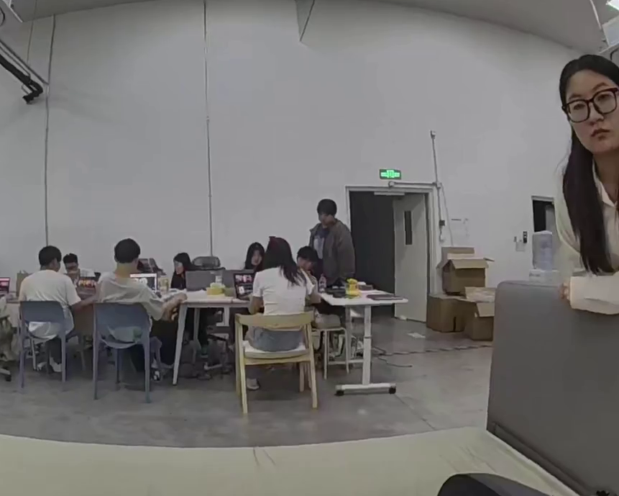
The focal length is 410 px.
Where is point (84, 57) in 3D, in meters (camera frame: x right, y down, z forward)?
(-3.435, -3.204, 5.457)

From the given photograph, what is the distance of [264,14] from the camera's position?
6113mm

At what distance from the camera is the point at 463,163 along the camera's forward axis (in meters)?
6.768

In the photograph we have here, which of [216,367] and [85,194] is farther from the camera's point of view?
[85,194]

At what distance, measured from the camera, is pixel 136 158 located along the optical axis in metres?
5.610

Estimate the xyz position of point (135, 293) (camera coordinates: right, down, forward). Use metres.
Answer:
(-1.264, 0.328, 2.778)

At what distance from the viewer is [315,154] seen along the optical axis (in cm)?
620.1

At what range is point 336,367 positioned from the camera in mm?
3995

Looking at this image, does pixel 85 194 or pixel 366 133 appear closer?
pixel 85 194

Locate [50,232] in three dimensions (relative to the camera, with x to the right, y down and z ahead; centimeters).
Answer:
(-385.9, -29.9, 528.8)

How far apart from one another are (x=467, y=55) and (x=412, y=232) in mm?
3490

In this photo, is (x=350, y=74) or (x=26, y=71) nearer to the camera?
(x=26, y=71)

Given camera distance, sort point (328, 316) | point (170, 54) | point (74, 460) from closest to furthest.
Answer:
1. point (74, 460)
2. point (328, 316)
3. point (170, 54)

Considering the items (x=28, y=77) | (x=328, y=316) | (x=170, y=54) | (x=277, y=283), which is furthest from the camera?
(x=170, y=54)

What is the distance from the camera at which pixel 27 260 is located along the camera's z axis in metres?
5.189

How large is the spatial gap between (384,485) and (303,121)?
19.074 ft

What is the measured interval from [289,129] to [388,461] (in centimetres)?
560.6

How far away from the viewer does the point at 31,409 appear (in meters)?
2.359

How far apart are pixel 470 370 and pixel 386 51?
5.230 metres

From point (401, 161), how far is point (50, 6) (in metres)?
6.322

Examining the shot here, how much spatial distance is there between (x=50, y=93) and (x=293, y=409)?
234.84 inches

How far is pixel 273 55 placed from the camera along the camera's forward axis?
240.63 inches

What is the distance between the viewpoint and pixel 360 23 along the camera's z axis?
644.6 cm
